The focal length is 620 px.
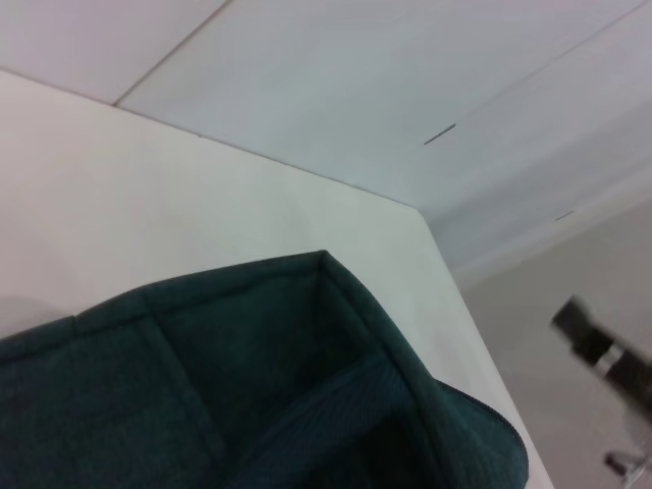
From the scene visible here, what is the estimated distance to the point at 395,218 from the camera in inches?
32.96

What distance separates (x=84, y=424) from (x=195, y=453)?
0.063m

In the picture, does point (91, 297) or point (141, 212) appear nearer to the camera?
point (91, 297)

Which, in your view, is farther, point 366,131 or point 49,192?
point 366,131

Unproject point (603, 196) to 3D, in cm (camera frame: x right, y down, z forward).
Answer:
(56.8, -10.3, 125.3)

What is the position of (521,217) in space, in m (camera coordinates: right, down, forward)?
(0.379, -0.057, 1.174)

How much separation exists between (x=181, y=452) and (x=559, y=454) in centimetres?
139.5

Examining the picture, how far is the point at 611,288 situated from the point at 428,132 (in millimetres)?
980

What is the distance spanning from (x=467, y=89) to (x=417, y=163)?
148 millimetres

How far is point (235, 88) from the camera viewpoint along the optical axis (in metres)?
0.490

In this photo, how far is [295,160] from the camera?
0.637m

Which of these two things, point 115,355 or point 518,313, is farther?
point 518,313

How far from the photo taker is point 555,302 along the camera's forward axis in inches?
59.57

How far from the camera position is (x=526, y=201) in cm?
108.6

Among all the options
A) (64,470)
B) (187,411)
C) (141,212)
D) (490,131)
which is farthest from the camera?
(490,131)

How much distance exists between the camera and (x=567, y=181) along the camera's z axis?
1069 millimetres

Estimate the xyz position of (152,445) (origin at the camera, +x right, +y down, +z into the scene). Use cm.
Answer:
(-8.4, 10.0, 31.4)

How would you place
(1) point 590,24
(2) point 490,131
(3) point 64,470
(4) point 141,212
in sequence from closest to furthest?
(3) point 64,470, (4) point 141,212, (1) point 590,24, (2) point 490,131

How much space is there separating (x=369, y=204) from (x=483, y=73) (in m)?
0.226

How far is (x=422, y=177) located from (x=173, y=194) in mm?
433

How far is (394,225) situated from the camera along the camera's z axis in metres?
0.820

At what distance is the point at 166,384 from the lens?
1.104 feet

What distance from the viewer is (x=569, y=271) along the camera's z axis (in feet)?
4.918
